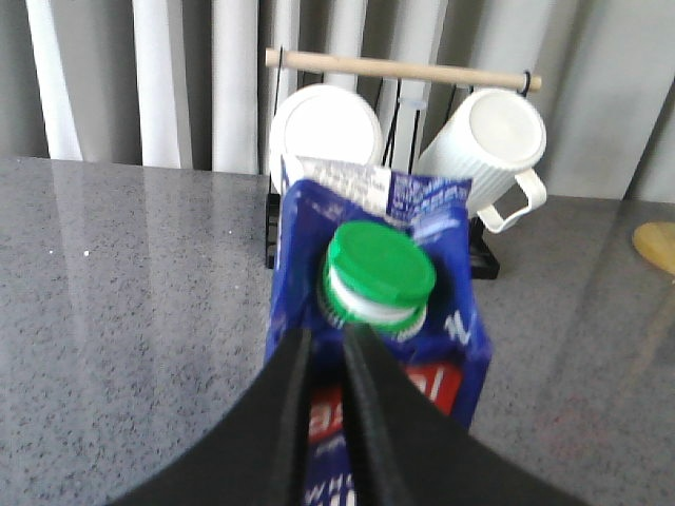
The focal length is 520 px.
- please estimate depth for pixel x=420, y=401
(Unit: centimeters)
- approx. 8.1 centimeters
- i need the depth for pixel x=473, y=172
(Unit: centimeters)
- approx. 41.3 centimeters
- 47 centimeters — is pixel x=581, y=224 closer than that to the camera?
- no
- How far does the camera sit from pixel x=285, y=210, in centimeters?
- approx. 15.0 centimeters
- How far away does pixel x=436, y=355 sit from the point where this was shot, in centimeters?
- approx. 13.2 centimeters
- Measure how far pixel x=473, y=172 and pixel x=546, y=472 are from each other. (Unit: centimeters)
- approx. 21.7 centimeters
